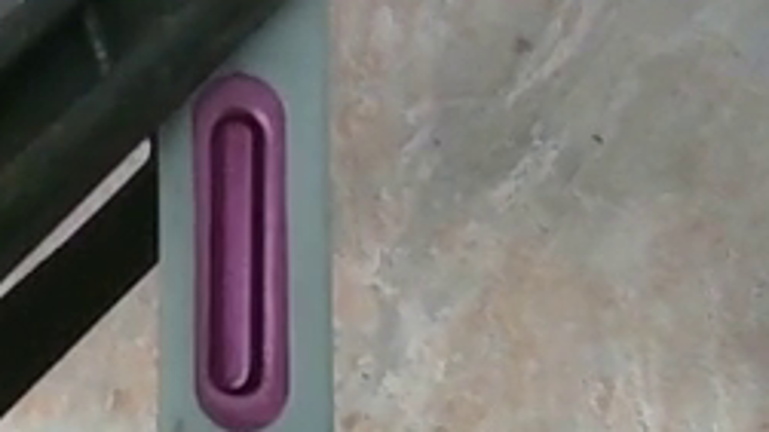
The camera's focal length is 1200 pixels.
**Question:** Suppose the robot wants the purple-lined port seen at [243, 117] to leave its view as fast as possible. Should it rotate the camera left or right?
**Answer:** Right

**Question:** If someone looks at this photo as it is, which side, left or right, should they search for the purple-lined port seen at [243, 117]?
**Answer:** Left

